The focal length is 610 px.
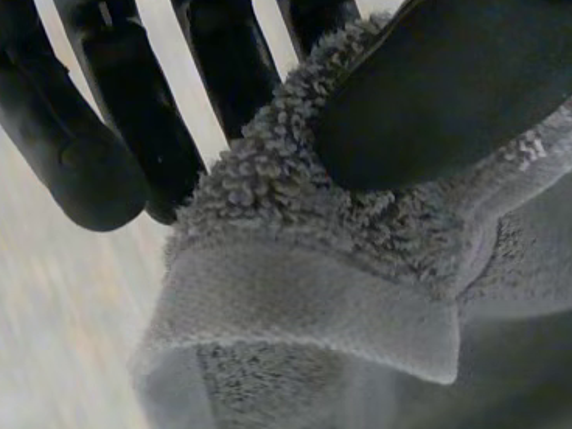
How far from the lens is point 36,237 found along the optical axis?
0.541 m

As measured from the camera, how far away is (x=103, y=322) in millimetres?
550

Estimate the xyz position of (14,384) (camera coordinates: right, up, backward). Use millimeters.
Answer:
(-240, -151, -531)

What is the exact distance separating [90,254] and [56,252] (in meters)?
0.030

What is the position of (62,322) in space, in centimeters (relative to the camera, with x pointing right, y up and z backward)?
(-20.1, -9.7, -54.2)

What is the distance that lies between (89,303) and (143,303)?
0.048m

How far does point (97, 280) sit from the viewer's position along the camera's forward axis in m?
0.551

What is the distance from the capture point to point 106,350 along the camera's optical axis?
0.550 m

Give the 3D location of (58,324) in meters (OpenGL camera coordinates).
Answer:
(-0.205, -0.099, -0.541)

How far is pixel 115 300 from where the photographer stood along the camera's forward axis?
0.553m

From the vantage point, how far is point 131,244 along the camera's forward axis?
1.833ft

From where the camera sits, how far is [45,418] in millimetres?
535

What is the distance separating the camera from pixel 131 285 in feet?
1.828

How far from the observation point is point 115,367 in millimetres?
551
